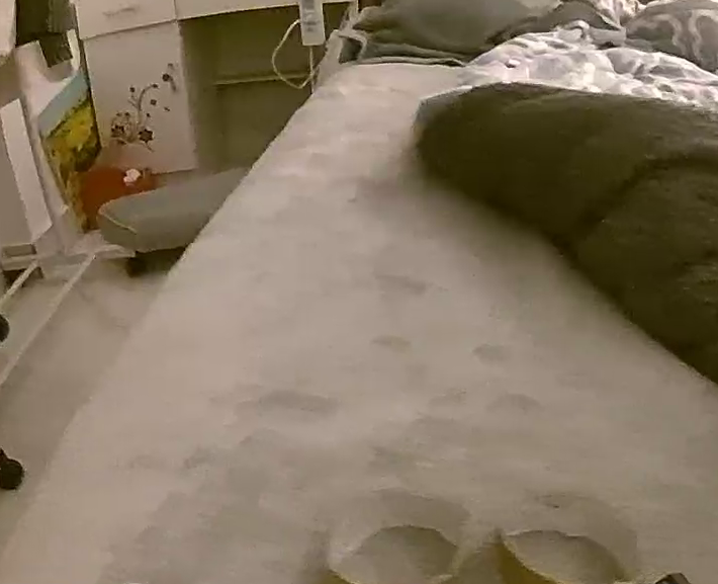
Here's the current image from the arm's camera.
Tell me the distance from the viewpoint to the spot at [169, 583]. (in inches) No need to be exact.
About 8in.
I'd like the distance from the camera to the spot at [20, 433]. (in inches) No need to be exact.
About 37in.
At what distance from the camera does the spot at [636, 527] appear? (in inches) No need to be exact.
About 8in.
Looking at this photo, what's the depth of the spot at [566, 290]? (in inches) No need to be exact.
About 14in.
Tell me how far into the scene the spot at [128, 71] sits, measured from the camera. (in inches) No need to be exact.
About 62in.
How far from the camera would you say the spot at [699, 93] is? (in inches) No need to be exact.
About 33in.
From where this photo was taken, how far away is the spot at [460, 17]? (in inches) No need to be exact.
About 44in.
